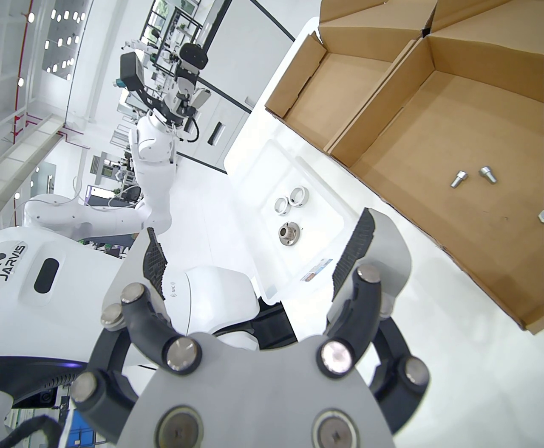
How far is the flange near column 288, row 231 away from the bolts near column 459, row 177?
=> ~29.4 centimetres
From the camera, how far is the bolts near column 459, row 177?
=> ~23.9 centimetres
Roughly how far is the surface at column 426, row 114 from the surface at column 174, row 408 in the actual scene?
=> ~42.8 centimetres
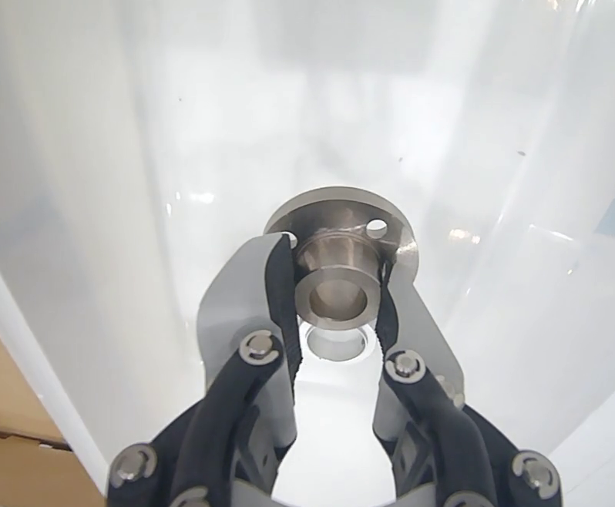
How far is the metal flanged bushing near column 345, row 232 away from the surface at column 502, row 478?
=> ~8.4 centimetres
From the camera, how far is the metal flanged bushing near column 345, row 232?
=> ~12.8 centimetres
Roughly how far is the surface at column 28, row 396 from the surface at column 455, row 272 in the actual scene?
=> ~38.6 centimetres
